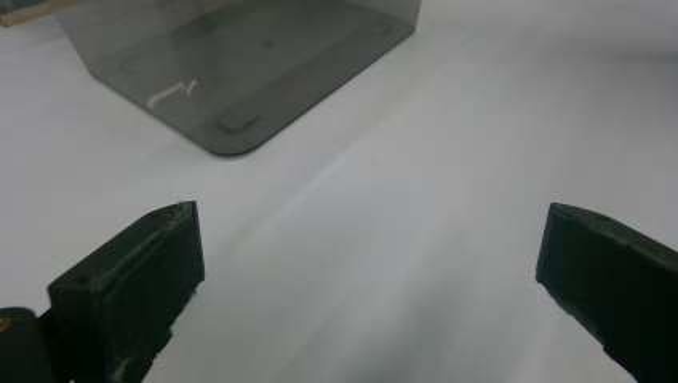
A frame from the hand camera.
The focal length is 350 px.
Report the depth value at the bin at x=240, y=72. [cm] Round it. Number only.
21
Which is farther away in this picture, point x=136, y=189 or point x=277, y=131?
point x=277, y=131
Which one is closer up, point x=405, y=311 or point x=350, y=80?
point x=405, y=311
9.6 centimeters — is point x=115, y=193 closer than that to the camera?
No.
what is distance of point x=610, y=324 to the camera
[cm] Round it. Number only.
6
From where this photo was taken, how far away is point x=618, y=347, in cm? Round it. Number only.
6
